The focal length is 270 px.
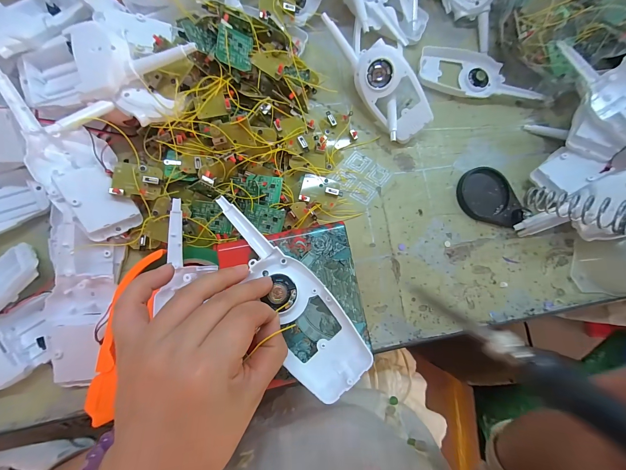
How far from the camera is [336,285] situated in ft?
0.723

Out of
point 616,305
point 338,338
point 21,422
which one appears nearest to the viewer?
point 338,338

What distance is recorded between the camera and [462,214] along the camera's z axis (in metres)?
0.338

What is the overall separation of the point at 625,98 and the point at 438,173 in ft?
0.679

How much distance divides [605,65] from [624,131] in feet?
0.321

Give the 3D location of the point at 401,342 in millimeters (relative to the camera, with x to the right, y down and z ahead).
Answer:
(102, 123, 309)

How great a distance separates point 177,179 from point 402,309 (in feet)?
0.946

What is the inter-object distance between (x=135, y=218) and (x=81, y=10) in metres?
0.212

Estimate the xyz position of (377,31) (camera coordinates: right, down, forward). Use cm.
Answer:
(7.8, -24.6, 32.6)

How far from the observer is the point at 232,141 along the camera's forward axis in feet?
0.931

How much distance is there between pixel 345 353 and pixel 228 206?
0.476 feet

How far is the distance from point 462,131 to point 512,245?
16.0 centimetres

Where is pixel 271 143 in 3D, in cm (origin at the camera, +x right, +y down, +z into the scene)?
(-4.4, -9.8, 28.9)

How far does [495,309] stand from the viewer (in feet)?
1.077

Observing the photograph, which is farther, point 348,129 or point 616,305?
point 616,305

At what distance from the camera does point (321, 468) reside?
205mm

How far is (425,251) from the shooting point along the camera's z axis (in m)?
0.329

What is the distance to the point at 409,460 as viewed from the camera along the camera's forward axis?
0.702 feet

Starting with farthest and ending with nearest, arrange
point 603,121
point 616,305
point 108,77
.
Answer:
point 616,305 → point 603,121 → point 108,77

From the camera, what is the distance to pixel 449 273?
1.074 ft

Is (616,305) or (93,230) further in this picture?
(616,305)

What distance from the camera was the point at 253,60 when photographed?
0.278 meters

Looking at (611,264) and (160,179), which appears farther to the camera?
(611,264)
